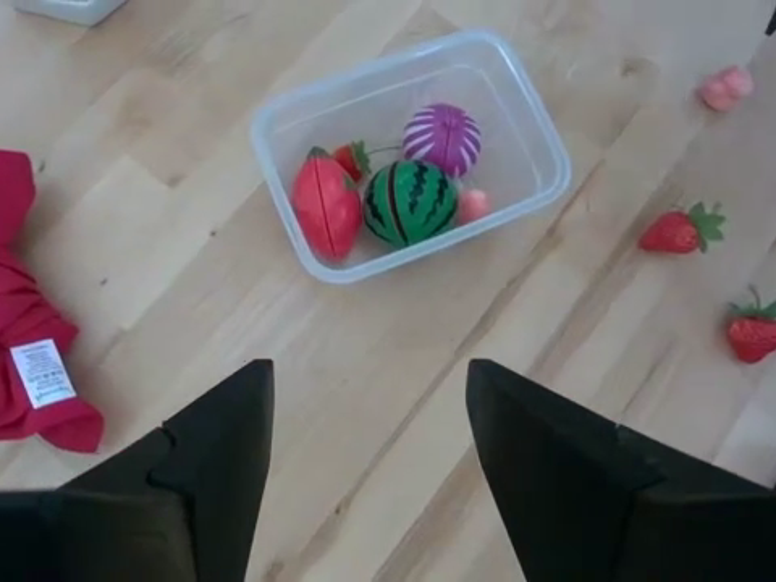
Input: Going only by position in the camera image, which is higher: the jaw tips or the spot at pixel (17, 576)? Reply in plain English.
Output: In the camera image, the jaw tips appear higher than the spot at pixel (17, 576).
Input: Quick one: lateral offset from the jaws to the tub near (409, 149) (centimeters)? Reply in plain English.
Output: The lateral offset of the tub near (409, 149) from the gripper fingertips is 4.6cm to the right.
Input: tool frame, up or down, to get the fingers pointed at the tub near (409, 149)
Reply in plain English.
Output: In the end effector's frame, the vertical direction toward the tub near (409, 149) is up.
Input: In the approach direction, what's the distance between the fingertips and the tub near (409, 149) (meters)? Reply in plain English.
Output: Only counting the approach direction, the tub near (409, 149) is forward of the fingertip plane by 0.284m.
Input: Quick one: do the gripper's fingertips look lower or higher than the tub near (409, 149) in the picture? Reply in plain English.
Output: The gripper's fingertips are lower in the picture.
